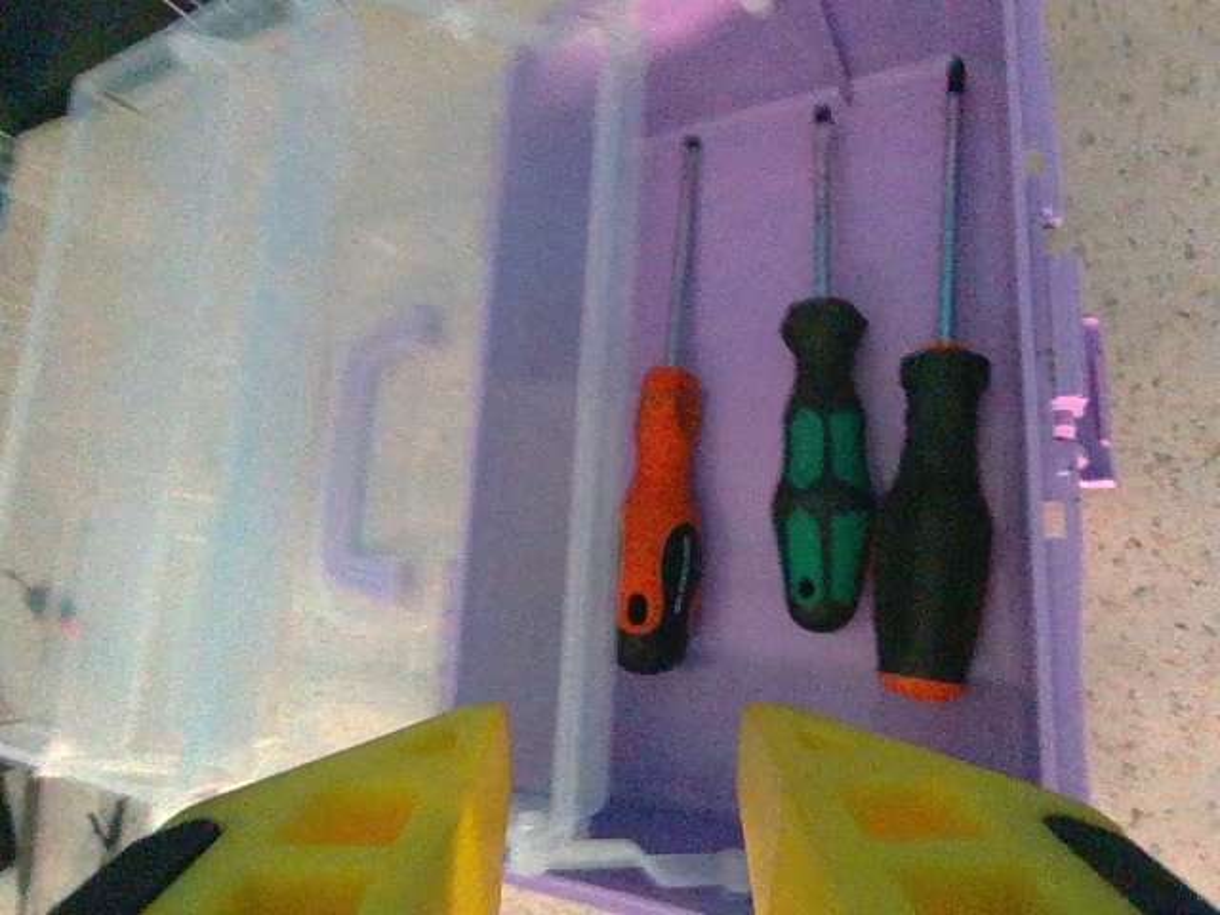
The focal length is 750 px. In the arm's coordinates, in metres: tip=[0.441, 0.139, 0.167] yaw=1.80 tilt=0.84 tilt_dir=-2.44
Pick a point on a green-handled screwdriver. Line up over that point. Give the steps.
Green-handled screwdriver: at (824, 494)
Where the gripper would land: (857, 696)
Offset right in the picture ≈ 0.001 m
Offset up in the picture ≈ 0.056 m
Picture right, in the arm's axes = (cos(yaw), sin(yaw)) = (cos(1.80), sin(1.80)) = (-0.227, 0.974)
Picture up, in the arm's axes = (-sin(yaw), cos(yaw)) = (-0.974, -0.227)
Move = offset right · picture right + offset up · picture up = 0.001 · (-0.227, 0.974) + 0.056 · (-0.974, -0.227) = (-0.055, -0.012) m
Goal = tip + move = (0.441, 0.139) + (-0.055, -0.012) = (0.386, 0.127) m
Distance to move = √((-0.055)² + (-0.012)²) = 0.056 m
Lined up before moving (within 0.02 m)? 0.056 ≥ 0.02, so no
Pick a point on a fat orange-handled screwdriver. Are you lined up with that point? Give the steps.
Fat orange-handled screwdriver: at (662, 551)
Where the gripper would land: (857, 696)
Offset right in the picture ≈ -0.052 m
Offset up in the picture ≈ 0.045 m
Picture right, in the arm's axes = (cos(yaw), sin(yaw)) = (cos(1.80), sin(1.80)) = (-0.227, 0.974)
Picture up, in the arm's axes = (-sin(yaw), cos(yaw)) = (-0.974, -0.227)
Move = offset right · picture right + offset up · picture up = -0.052 · (-0.227, 0.974) + 0.045 · (-0.974, -0.227) = (-0.032, -0.061) m
Goal = tip + move = (0.441, 0.139) + (-0.032, -0.061) = (0.409, 0.078) m
Distance to move = √((-0.032)² + (-0.061)²) = 0.069 m
Lined up (within 0.02 m)? 0.069 ≥ 0.02, so no
